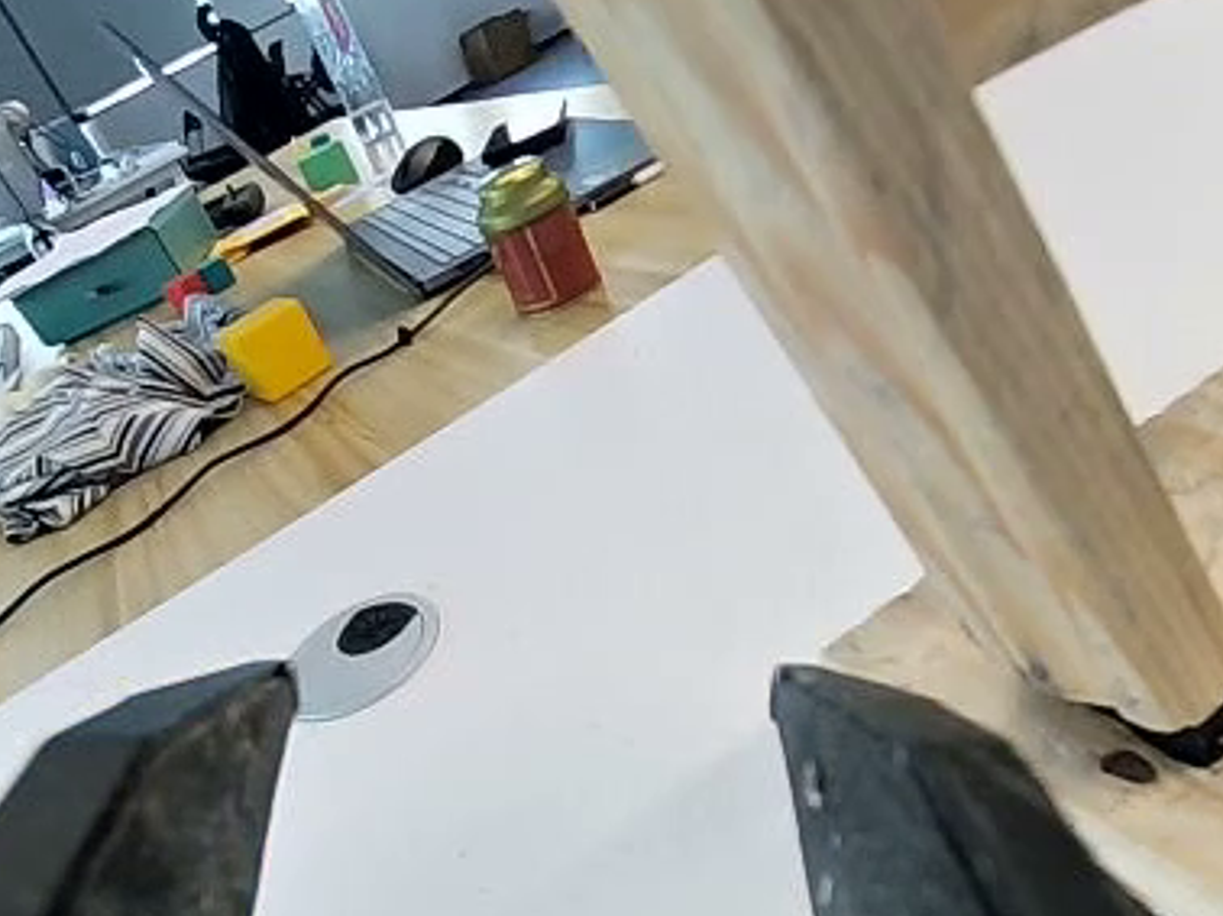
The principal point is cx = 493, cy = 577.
> How is the laptop positioned relative to the camera? Give its x, y, z in centimeters, where the axes are x right, y down, z forward.
-3.9, -24.1, 68.8
> With axes x right, y down, z forward, give the vector in centimeters that goes from the camera to the small jar.
1.2, -19.7, 52.7
